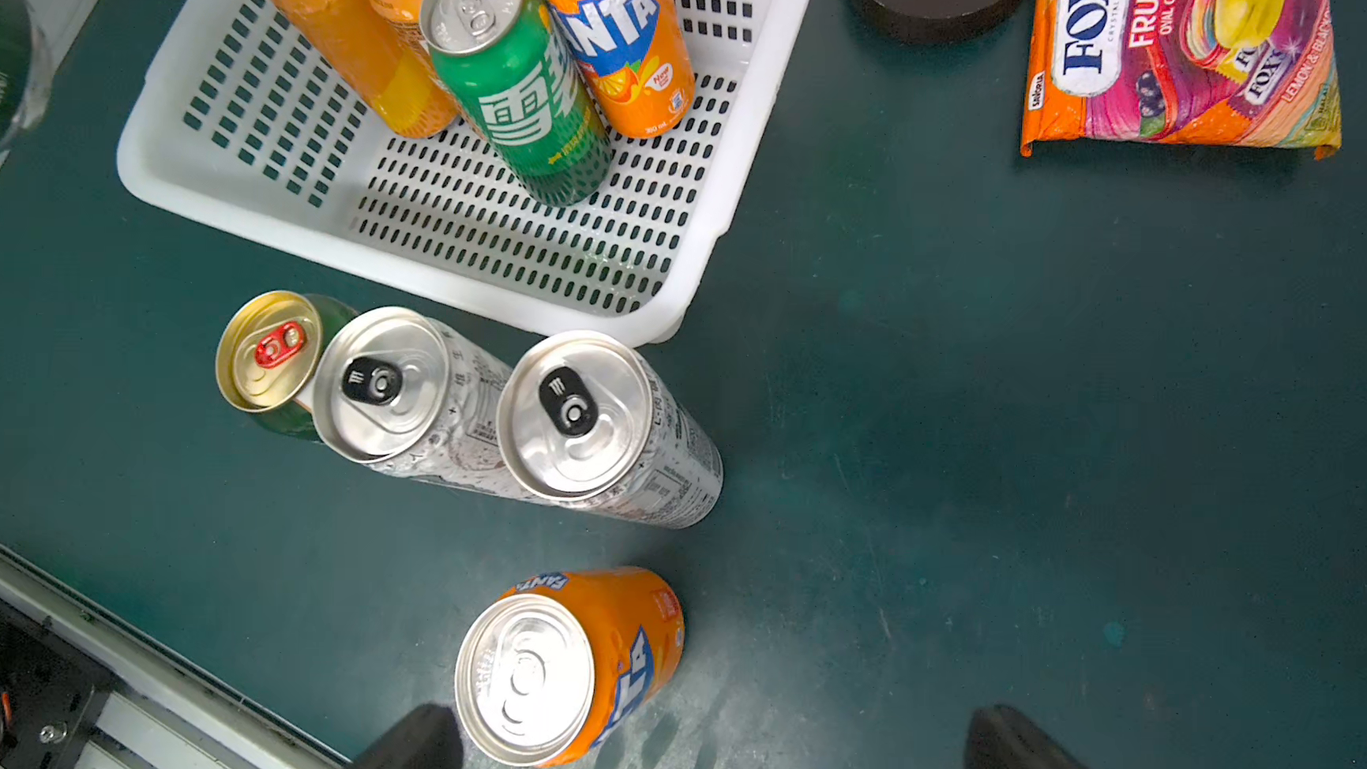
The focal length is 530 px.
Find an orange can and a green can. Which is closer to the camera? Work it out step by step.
Orange can: pixel (572, 650), depth: about 19.1 cm
Green can: pixel (505, 67), depth: about 26.1 cm
Depths: 19.1 < 26.1
Answer: orange can
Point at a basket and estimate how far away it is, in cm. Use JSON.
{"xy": [252, 146], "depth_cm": 33.9}
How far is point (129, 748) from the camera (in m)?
0.336
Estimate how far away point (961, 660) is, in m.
0.275
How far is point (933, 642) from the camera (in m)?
0.279
